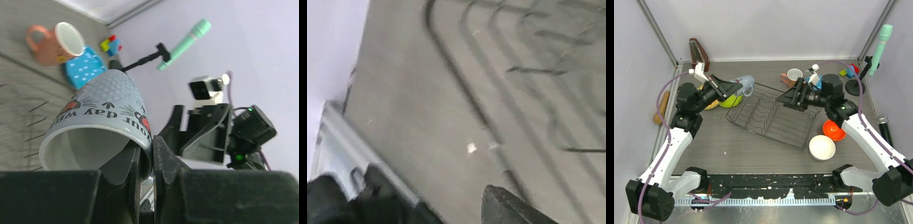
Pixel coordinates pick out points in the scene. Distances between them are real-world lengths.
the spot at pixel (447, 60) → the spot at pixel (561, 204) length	22.7cm
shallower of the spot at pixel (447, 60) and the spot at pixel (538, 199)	the spot at pixel (538, 199)
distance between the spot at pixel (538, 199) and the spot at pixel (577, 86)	11.1cm
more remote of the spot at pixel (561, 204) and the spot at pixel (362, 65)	the spot at pixel (362, 65)
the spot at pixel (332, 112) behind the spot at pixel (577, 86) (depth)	40.7cm
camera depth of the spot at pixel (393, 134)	67.2cm
